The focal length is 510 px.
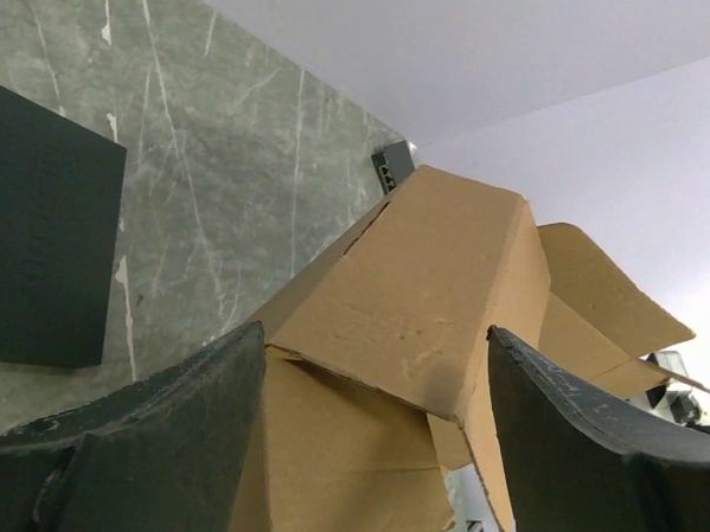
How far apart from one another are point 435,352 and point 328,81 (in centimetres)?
63.2

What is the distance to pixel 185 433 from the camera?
0.314 ft

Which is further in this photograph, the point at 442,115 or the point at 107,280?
the point at 442,115

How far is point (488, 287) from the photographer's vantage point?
0.199 m

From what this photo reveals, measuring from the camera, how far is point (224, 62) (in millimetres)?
542

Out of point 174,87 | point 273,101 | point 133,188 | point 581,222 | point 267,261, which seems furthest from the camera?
point 581,222

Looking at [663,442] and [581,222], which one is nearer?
[663,442]

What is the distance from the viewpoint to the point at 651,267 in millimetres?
778

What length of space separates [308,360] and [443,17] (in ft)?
1.879

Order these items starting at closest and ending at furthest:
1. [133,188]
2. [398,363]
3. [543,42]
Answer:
[398,363] < [133,188] < [543,42]

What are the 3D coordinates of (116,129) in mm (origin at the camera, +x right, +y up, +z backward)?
(-185, 106, -415)

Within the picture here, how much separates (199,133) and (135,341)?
20.6cm

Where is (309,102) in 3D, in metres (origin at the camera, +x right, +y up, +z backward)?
(-0.057, 0.211, -0.671)

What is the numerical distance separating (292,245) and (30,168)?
288mm

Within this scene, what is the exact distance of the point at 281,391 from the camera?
15.2cm

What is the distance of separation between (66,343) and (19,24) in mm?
221

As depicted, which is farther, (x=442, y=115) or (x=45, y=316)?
(x=442, y=115)

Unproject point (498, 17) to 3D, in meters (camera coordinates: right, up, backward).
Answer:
(0.177, 0.307, -0.619)

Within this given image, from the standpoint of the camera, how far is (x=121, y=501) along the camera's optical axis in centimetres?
7.5

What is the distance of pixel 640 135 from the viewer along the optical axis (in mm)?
799

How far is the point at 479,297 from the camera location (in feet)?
0.631

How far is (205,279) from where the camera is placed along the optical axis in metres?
0.463

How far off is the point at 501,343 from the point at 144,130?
0.397m
